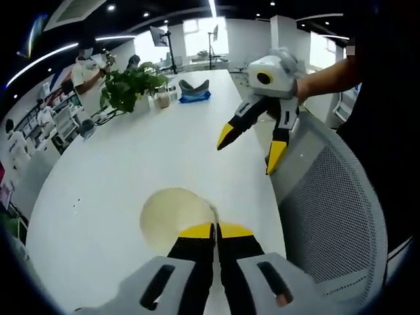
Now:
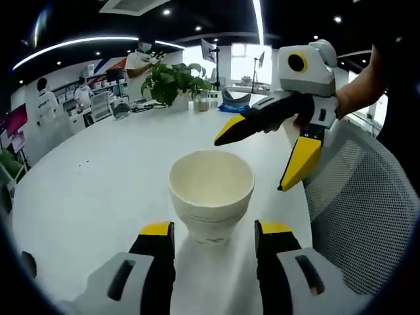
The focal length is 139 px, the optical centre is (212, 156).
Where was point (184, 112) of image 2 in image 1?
[146, 113]
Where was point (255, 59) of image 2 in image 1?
[209, 33]
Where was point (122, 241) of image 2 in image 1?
[143, 262]
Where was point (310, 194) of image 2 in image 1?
[277, 179]
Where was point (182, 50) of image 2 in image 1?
[133, 39]
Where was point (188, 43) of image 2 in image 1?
[138, 31]
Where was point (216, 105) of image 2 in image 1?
[176, 97]
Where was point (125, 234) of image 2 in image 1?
[143, 256]
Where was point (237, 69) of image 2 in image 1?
[191, 45]
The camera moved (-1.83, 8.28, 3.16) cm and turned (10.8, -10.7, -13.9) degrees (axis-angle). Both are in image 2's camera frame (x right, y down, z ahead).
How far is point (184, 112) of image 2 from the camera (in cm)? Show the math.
In image 1: (146, 113)
Lens distortion: too large to triangulate
Depth ≈ 74.2 cm
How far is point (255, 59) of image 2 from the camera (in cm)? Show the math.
In image 1: (209, 33)
Lens distortion: too large to triangulate
Depth ≈ 232.3 cm
